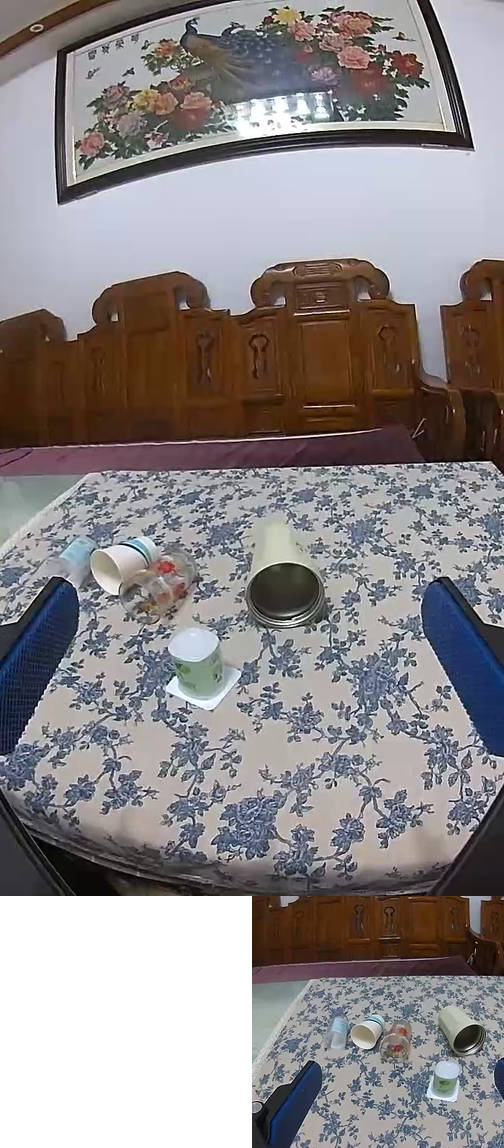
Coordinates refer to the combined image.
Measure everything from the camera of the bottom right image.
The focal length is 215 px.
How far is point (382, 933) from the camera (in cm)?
150.7
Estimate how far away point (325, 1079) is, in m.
0.434
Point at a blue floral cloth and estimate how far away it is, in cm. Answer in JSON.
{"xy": [409, 1113], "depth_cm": 37.0}
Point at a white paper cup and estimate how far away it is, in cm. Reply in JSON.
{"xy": [366, 1031], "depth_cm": 51.4}
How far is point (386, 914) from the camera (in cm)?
147.5
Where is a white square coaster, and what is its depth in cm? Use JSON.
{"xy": [449, 1098], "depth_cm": 40.0}
